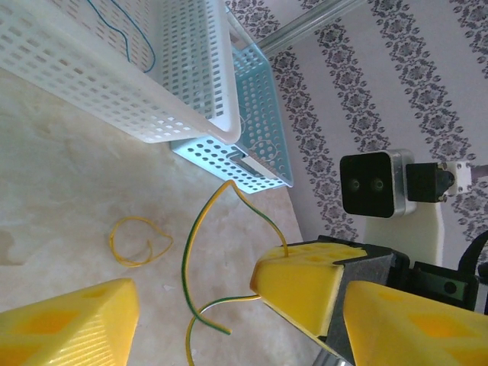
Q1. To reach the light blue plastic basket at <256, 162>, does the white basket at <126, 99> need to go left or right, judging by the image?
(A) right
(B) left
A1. A

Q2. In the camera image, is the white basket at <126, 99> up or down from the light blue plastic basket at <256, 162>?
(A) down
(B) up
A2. B

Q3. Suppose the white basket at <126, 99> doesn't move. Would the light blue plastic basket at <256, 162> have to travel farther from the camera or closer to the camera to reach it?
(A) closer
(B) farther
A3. A

